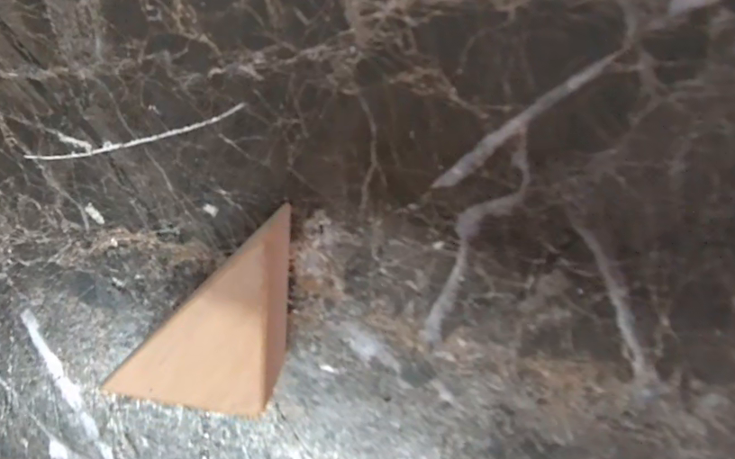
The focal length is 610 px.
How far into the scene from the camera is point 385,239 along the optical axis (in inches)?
6.18

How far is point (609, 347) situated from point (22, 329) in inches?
6.04

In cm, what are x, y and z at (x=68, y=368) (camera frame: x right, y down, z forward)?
(-8.8, 4.0, 16.7)

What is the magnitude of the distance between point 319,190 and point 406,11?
0.044m

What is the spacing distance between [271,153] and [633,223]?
0.080 m

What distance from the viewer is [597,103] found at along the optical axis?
0.493ft

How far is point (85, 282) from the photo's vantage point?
162 millimetres

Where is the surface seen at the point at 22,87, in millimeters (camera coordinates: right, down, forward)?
(-97, -38, 152)

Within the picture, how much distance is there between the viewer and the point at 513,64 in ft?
0.488

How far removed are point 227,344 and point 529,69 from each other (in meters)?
0.087

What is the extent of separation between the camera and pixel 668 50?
0.148 meters

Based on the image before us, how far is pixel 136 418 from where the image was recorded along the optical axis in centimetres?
16.9

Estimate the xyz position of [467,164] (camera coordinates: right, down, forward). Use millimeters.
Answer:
(21, -14, 153)

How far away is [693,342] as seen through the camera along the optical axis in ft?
0.524

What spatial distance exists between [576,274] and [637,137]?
3.0 cm

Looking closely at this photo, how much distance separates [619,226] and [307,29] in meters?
0.080

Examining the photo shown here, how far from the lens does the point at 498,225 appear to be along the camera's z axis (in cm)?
15.6

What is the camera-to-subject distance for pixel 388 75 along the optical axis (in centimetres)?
15.0
